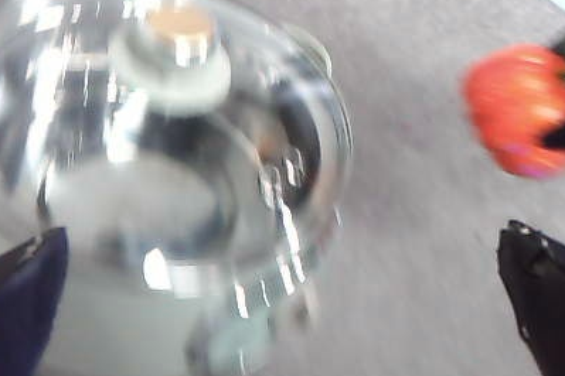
How far should I advance the hand so its fingertips are level with the lid? A rough figure will do.
Answer: Approx. 35 centimetres.
Give the horizontal offset in the image from the fingertips to the lid. A rough figure will do.
Answer: Looks like 11 centimetres to the left.
